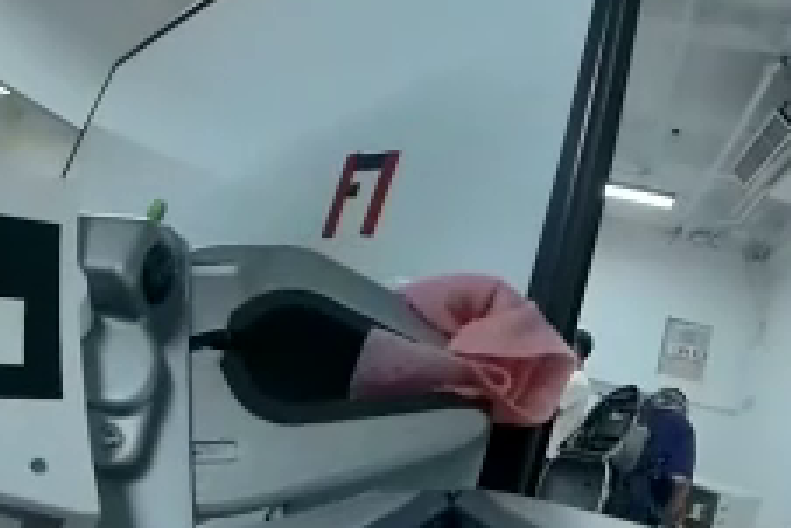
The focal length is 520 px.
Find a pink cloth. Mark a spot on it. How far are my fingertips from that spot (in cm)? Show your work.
Where the fingertips would meet: pixel (415, 469), depth: about 10.7 cm
Pink cloth: pixel (505, 354), depth: about 18.1 cm
Ahead = object depth - fingertip depth = 18.1 - 10.7 = 7.4 cm
Right of the fingertips: about 2.7 cm
Down from the fingertips: about -0.6 cm
Total distance = sqrt(ahead^2 + right^2 + down^2) = sqrt(7.4^2 + 2.7^2 + (-0.6)^2) = 7.9 cm
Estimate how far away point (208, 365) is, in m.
0.152
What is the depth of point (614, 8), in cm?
24.9
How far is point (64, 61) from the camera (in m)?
4.307
